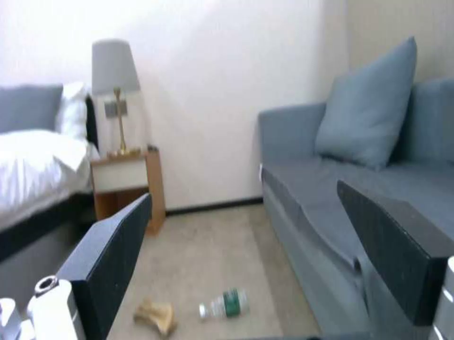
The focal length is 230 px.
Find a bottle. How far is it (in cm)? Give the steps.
Position in the image: (229, 305)
Opposite edges: (199, 313), (247, 298)
Span in pixels = √((247 - 199)² + (313 - 298)²) = 50 px
Real span ≈ 18.4 cm
Distance from the camera = focal length × real span / span in pixels = 230 × 18.4 / 50 = 84.6 cm
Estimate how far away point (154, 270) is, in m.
1.219
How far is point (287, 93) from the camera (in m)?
1.883
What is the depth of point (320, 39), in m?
1.839
